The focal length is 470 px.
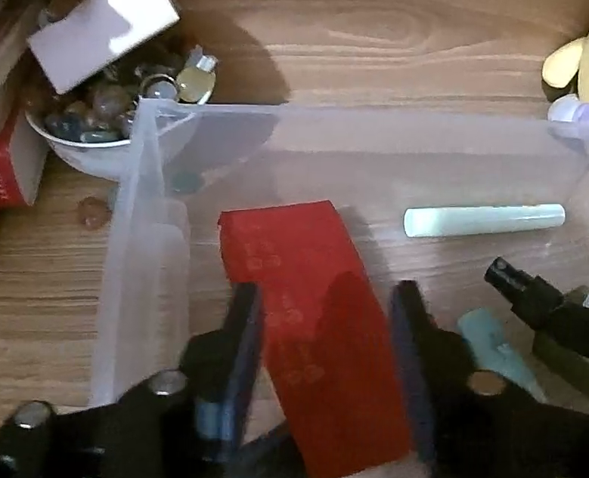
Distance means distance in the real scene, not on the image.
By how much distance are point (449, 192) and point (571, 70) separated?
19.2cm

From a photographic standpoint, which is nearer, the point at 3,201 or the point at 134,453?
the point at 134,453

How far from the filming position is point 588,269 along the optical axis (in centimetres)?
24.6

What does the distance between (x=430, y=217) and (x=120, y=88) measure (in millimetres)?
176

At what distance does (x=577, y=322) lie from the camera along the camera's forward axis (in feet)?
0.480

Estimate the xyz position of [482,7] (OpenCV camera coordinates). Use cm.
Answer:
(13.9, -17.0, 29.5)

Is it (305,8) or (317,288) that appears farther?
(305,8)

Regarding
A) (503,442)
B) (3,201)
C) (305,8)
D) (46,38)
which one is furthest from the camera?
(305,8)

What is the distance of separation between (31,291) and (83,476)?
16.0 centimetres

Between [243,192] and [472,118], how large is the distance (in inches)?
4.65

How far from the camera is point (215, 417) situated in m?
0.081

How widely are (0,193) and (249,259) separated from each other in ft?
0.462

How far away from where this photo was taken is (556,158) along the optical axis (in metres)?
0.239

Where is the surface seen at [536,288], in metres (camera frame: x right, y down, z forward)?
(0.107, 0.025, 0.187)

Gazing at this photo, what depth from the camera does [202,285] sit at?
0.221 meters

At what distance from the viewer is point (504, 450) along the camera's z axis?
6.4 cm

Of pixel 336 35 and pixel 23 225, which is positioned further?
pixel 336 35

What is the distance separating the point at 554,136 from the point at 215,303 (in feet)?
0.652

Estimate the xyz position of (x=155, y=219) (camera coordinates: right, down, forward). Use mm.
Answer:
(-58, -7, 187)

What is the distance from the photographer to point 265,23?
0.922ft

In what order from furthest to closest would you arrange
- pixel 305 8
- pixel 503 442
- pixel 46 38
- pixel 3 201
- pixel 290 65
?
pixel 290 65
pixel 305 8
pixel 3 201
pixel 46 38
pixel 503 442

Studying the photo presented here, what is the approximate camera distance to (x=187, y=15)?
10.44 inches

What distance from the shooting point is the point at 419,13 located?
11.53 inches
